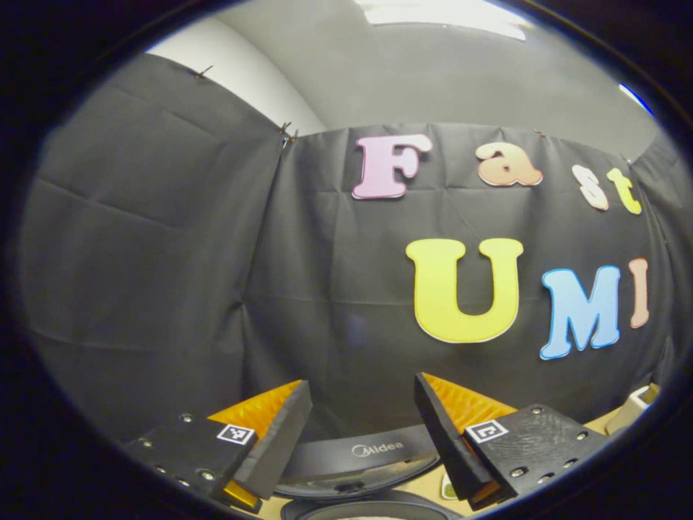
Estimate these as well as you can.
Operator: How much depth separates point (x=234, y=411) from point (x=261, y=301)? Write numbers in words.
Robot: Sixty-three centimetres
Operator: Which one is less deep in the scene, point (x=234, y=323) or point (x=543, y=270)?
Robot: Point (x=543, y=270)
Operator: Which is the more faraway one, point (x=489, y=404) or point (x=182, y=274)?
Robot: Point (x=182, y=274)
